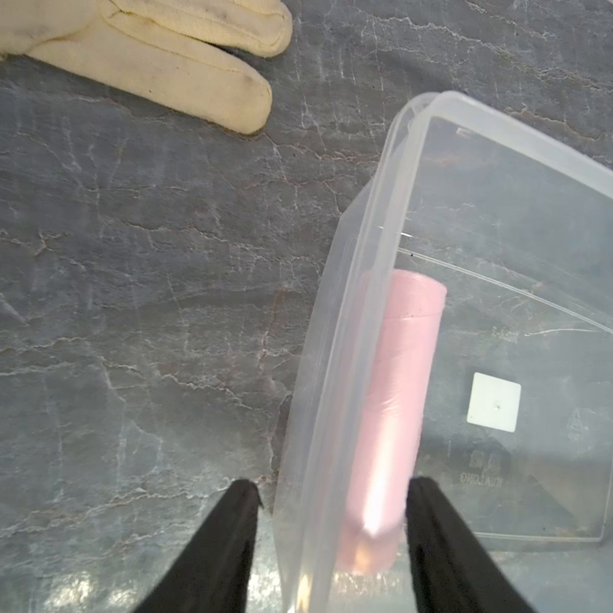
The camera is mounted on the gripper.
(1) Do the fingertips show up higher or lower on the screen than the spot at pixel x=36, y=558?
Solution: higher
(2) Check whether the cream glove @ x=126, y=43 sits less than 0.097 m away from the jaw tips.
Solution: no
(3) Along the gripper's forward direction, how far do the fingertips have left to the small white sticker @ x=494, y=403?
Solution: about 113 mm
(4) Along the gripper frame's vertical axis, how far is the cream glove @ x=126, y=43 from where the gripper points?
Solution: 117 mm up
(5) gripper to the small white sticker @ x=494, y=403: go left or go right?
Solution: right
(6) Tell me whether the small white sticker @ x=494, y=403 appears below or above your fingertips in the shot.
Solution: above
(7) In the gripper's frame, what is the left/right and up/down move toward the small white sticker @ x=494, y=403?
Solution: 113 mm to the right / 71 mm down
